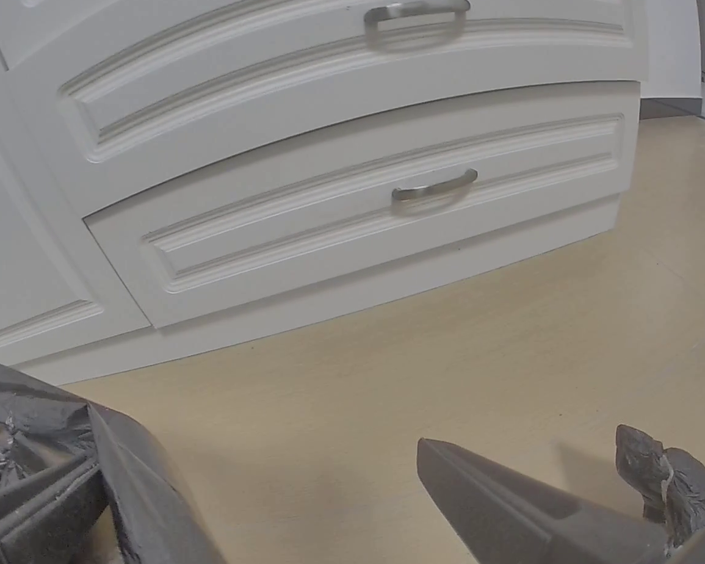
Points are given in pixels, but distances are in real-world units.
direct distance point column 304, row 404–point column 84, row 32: 45.6 centimeters
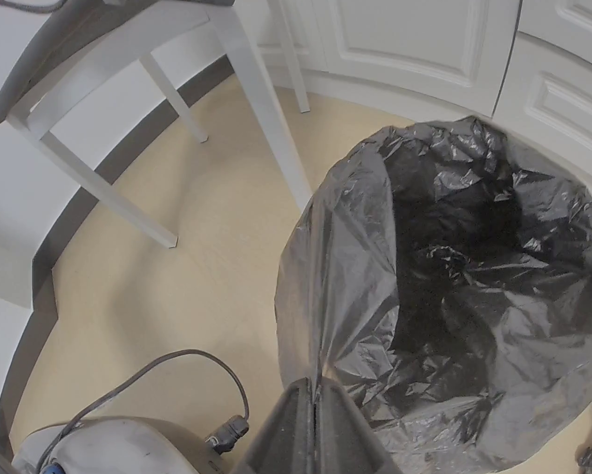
direct distance point column 172, row 451–point column 400, row 148: 28.9 centimeters
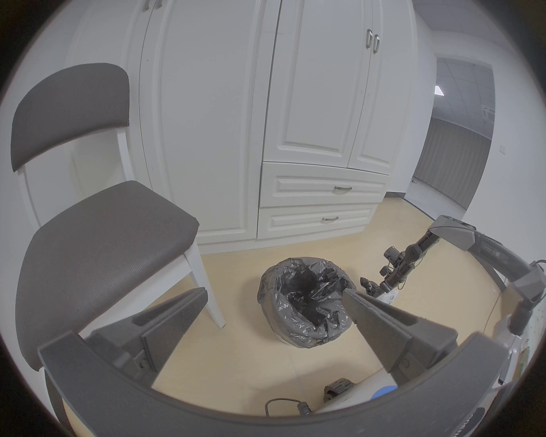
direct distance point column 193, row 173–point column 340, row 94: 60.5 centimeters
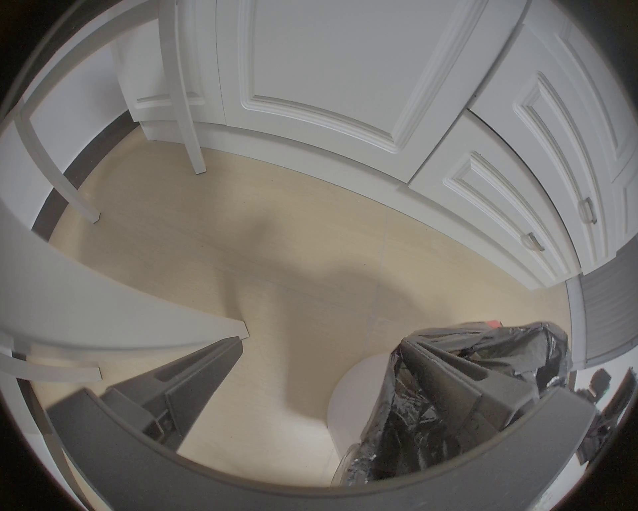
direct distance point column 286, row 199–point column 401, row 172: 23.6 centimeters
